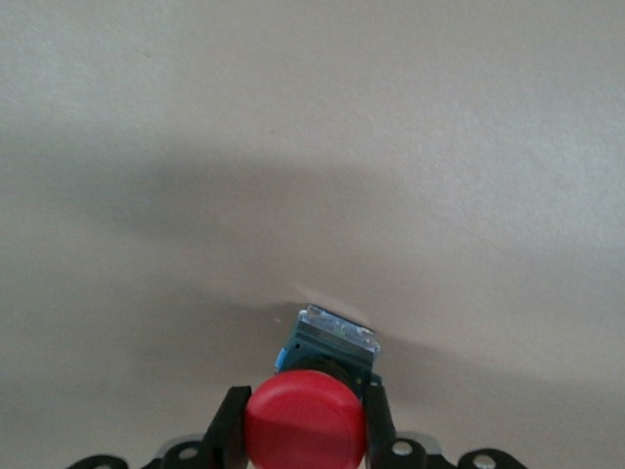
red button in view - yes
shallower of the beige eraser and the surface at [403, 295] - not in view
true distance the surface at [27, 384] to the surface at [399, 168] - 208 millimetres
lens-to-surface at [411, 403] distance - 217 millimetres
